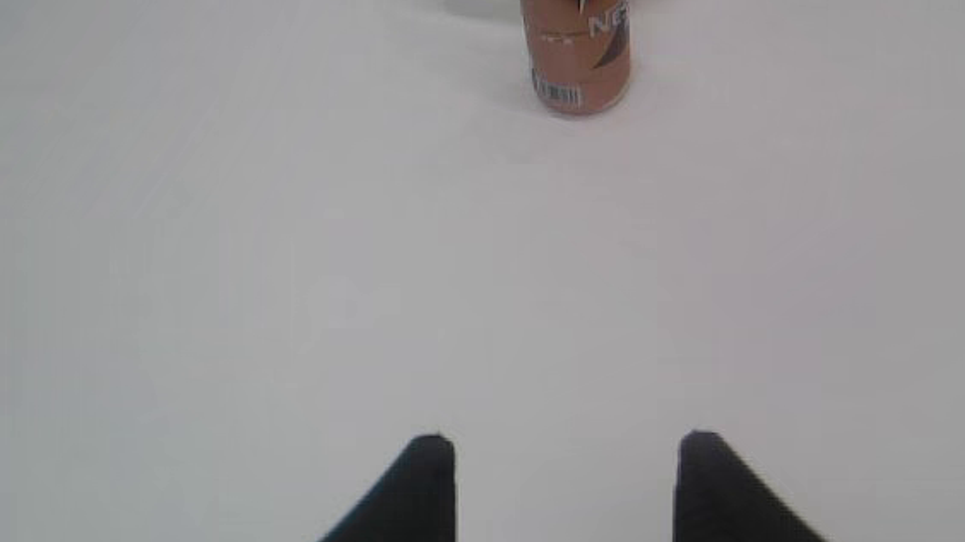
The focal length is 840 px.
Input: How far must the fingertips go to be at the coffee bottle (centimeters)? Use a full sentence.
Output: The coffee bottle is located 35.1 cm from the end effector's fingertips.
